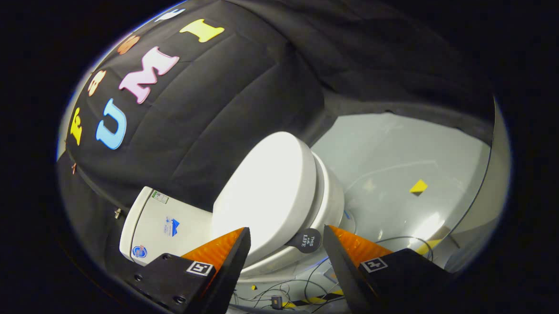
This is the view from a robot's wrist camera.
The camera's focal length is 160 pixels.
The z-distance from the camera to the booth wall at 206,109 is 0.727 m.
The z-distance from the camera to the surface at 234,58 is 0.648 m.
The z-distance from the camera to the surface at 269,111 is 0.855 m.
